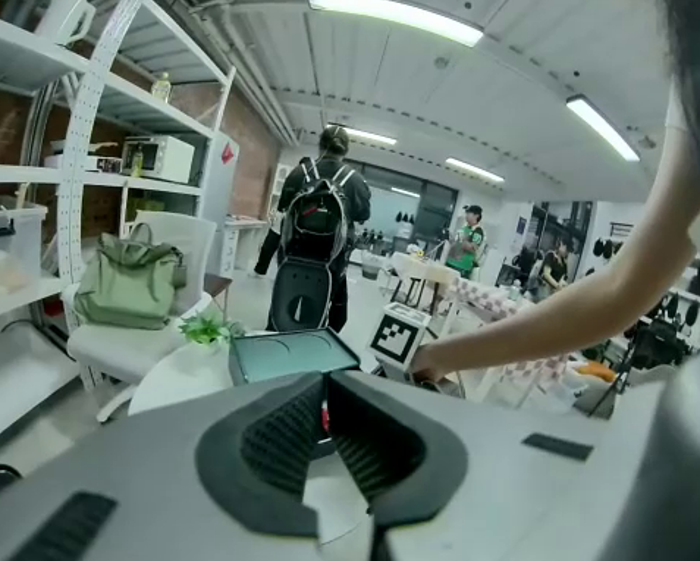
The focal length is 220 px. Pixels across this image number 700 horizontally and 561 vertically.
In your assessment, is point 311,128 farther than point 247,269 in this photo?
Yes

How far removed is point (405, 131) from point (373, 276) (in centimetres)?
268.7

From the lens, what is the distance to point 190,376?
0.350 meters

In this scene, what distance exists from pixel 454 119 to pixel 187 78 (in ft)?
10.732

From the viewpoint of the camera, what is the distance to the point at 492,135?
8.821 feet

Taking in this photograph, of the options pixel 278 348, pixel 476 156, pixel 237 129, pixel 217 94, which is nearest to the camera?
pixel 278 348

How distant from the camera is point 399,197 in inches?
165.88

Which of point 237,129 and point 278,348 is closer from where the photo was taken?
point 278,348

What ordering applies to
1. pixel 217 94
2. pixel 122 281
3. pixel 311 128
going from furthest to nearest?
pixel 311 128, pixel 217 94, pixel 122 281

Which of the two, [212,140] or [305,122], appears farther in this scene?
[305,122]

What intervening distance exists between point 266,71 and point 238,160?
133.9 centimetres

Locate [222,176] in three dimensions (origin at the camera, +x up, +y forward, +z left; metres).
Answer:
(0.849, 1.517, 1.036)

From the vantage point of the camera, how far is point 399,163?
408.4 centimetres

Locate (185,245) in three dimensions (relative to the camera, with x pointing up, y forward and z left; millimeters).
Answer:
(144, 811, 720)

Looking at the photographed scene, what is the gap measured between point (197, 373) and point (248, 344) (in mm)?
123

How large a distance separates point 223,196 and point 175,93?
3.520ft

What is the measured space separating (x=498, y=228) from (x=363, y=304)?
3.795 m

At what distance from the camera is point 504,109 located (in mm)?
1981

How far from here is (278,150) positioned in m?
4.020

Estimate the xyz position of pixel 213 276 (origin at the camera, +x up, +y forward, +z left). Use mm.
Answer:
(15, 1423, 983)

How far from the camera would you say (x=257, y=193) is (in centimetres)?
365.1

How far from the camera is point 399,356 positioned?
27.9 cm

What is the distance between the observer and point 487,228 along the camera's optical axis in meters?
4.455
